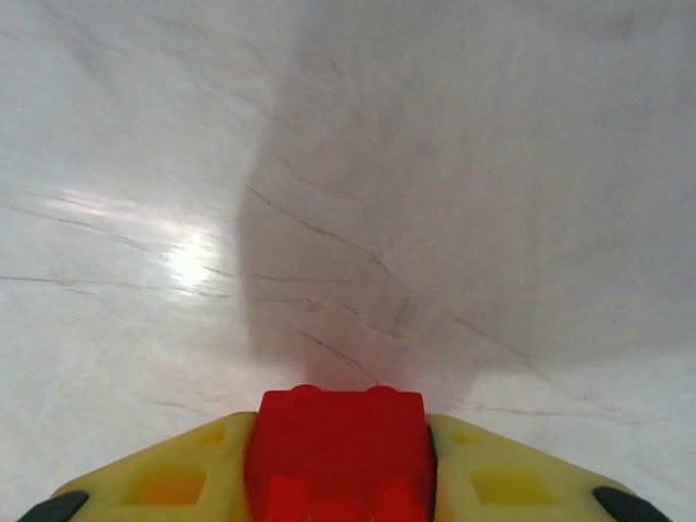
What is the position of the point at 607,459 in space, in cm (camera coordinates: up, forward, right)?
(-5.0, 11.8, 6.5)

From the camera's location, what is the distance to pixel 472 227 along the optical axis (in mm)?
91

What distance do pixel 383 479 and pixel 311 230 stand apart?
0.153ft

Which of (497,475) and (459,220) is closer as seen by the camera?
(497,475)

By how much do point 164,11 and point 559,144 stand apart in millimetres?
71

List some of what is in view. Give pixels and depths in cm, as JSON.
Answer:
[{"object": "red lego", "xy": [339, 460], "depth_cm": 7.9}]

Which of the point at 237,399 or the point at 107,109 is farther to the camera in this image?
the point at 237,399

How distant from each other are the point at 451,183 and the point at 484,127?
0.44 inches

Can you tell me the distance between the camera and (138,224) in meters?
0.09

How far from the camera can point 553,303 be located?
0.322 ft

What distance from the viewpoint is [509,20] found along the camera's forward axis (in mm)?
75

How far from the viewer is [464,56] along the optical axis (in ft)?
0.26

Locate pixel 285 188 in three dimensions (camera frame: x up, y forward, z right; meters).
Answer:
(0.014, 0.088, -0.012)

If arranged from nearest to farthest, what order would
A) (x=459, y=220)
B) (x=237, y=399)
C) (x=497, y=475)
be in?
(x=497, y=475) < (x=459, y=220) < (x=237, y=399)

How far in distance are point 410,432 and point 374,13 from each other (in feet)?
0.23

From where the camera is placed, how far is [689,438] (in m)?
0.11

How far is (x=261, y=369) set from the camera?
10.7 centimetres

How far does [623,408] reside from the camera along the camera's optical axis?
11.1 cm
